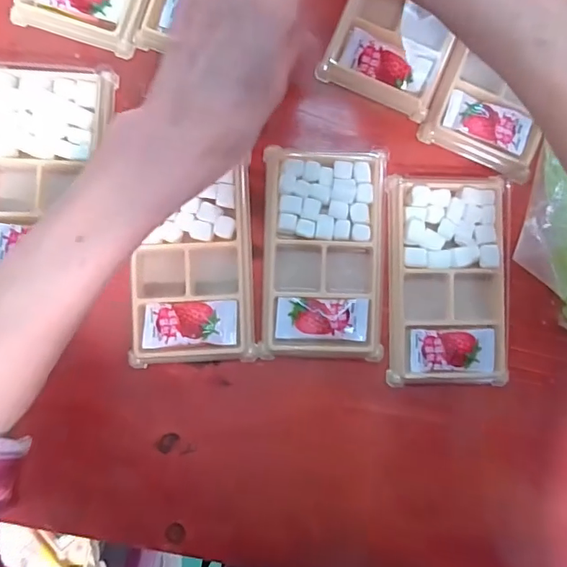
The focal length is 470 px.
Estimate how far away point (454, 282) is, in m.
0.30
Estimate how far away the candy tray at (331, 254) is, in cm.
30.2
